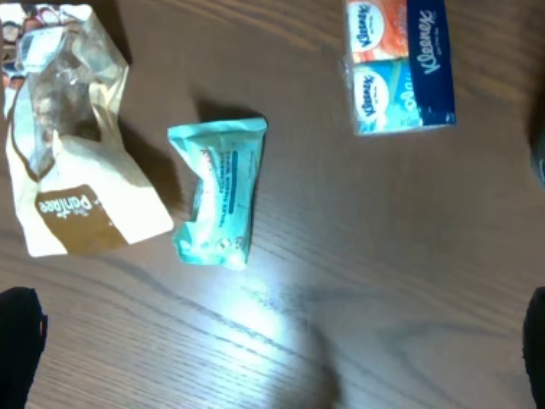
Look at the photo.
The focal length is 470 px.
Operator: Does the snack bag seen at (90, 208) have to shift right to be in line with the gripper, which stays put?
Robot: yep
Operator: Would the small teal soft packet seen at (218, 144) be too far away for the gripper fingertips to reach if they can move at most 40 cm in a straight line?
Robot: nope
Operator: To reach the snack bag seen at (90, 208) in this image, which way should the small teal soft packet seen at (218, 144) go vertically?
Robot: down
